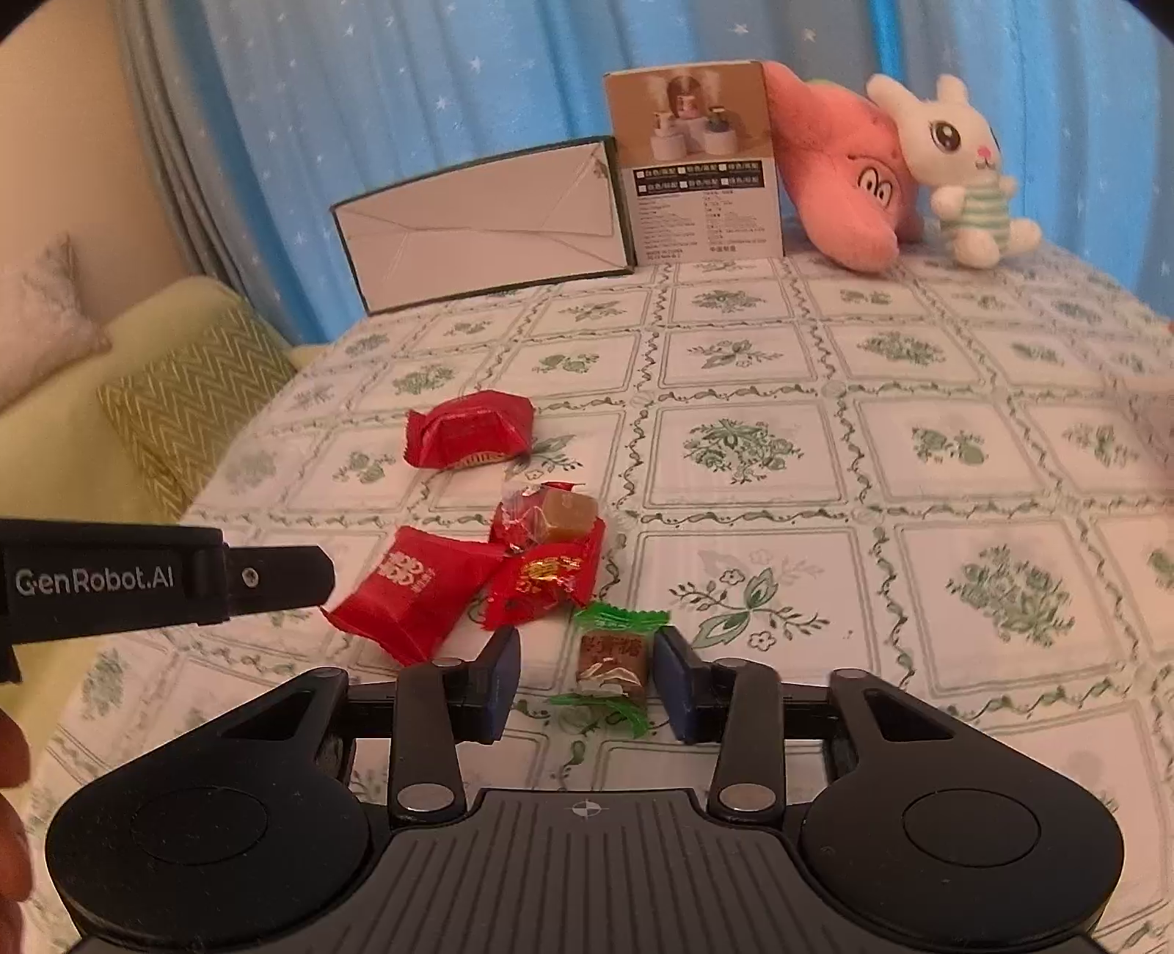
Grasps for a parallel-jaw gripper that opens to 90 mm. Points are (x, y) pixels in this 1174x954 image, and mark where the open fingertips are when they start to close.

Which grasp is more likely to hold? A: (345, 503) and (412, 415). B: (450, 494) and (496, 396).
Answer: B

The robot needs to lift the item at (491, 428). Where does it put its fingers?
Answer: [[395, 472], [557, 415]]

